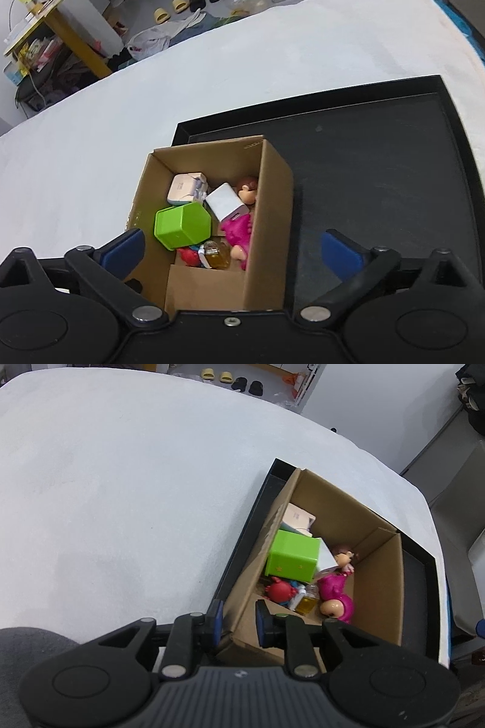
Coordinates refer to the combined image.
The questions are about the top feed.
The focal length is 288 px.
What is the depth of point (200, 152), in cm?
32.2
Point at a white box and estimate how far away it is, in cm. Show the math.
Location: (226, 203)
Edge pixels: (213, 213), (238, 196)
Size in pixels = √((238 − 213)² + (213 − 196)²) = 30 px
True size ≈ 3.5 cm
Depth = focal length × true size ÷ size in pixels = 288 × 3.5 ÷ 30 = 33.6 cm
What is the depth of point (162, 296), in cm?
30.6
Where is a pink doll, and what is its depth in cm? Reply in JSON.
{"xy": [240, 233], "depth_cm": 29.7}
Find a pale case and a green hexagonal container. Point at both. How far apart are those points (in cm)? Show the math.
Pale case: pixel (184, 186), depth ≈ 34.3 cm
Green hexagonal container: pixel (182, 226), depth ≈ 29.0 cm
Offset across the image ≈ 3.8 cm
Depth offset = 34.3 − 29.0 = 5.3 cm
Distance = √(offset across the image² + depth offset²) = √(3.8² + 5.3²) = 6.5 cm
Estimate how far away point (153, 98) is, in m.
0.562
